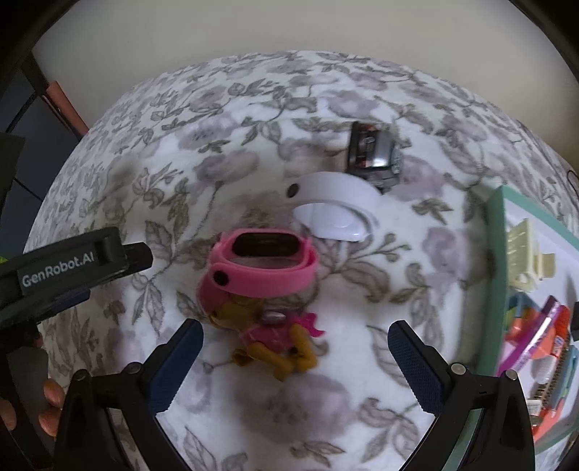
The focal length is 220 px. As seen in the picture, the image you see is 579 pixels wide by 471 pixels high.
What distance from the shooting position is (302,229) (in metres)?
0.160

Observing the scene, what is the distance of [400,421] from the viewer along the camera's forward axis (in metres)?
0.105

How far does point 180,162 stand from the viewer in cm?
20.6

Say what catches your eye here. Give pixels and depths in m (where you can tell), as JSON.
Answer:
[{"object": "floral blanket", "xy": [253, 109], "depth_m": 0.209}, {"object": "green-rimmed tray", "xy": [494, 254]}]

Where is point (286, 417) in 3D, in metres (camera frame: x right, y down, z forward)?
(-0.005, 0.105, 0.116)

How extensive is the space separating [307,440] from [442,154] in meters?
0.266

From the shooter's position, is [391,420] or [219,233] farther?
[219,233]

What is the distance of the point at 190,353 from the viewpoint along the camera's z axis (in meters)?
0.090

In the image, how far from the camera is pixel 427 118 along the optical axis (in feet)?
0.613

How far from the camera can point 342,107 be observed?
19.6 cm

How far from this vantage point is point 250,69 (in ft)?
0.914

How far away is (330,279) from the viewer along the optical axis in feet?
0.477

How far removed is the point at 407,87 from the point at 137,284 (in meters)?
0.401

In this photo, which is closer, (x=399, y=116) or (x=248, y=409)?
(x=248, y=409)

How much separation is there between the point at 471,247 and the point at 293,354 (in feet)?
0.513

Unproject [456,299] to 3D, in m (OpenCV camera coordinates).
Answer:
(0.117, 0.032, 0.127)

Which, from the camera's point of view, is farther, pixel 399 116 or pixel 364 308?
pixel 399 116

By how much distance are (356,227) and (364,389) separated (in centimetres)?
10.7
